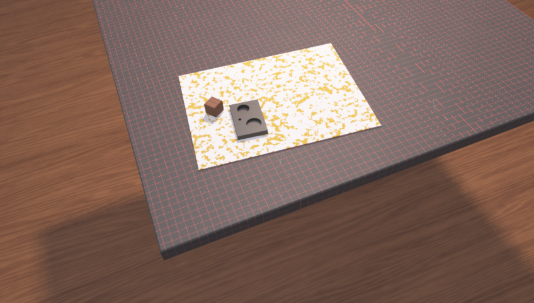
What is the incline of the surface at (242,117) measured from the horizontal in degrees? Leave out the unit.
3

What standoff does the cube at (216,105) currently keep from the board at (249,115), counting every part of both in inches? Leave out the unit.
0.4

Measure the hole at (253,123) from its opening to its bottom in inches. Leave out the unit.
0.2

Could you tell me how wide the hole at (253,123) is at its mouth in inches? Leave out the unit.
1.1

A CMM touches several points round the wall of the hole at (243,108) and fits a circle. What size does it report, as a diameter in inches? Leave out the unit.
0.9

